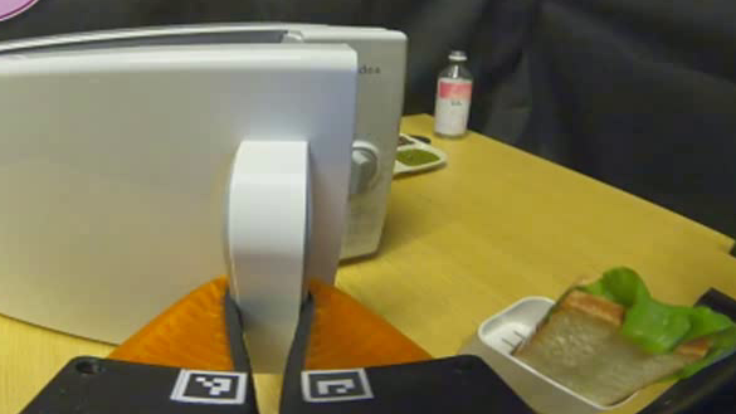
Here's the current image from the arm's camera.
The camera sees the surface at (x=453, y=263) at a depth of 15.0 in.
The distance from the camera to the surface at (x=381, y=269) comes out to 14.2 in.
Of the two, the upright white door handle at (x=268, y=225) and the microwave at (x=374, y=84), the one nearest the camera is the upright white door handle.
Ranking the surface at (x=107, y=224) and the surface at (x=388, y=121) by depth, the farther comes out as the surface at (x=388, y=121).
